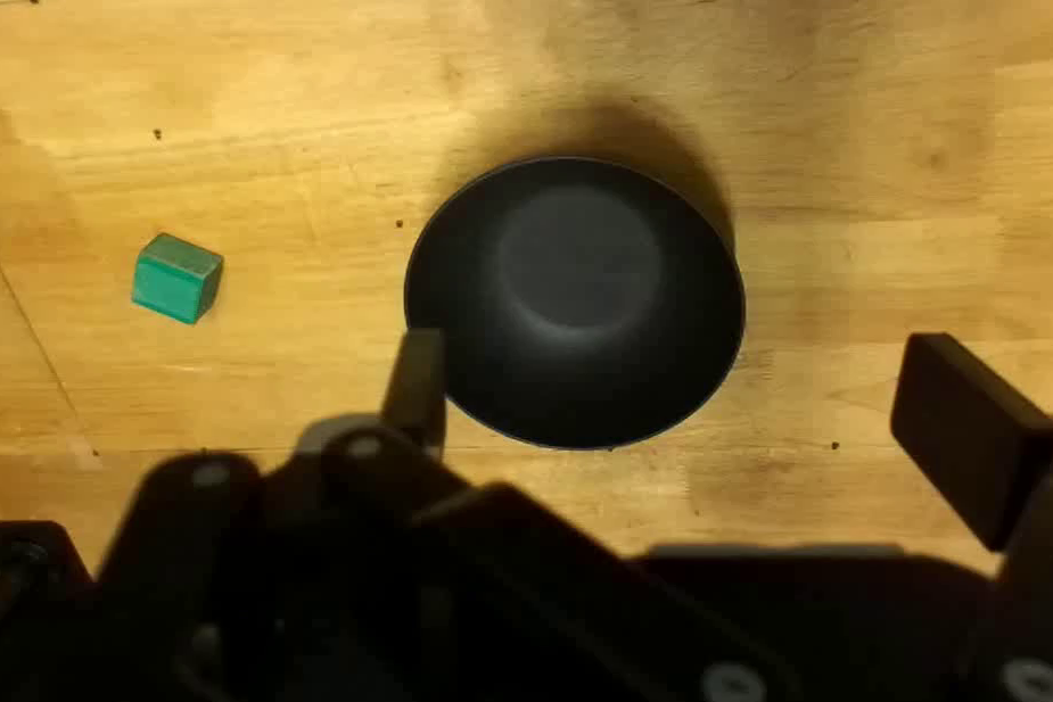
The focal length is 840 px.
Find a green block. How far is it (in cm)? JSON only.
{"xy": [177, 279], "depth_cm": 50.6}
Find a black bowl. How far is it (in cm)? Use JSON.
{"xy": [577, 394], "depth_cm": 50.5}
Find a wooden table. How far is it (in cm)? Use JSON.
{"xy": [293, 183], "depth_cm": 49.7}
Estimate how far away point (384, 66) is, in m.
0.46
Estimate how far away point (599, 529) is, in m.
0.59
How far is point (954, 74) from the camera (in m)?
0.41
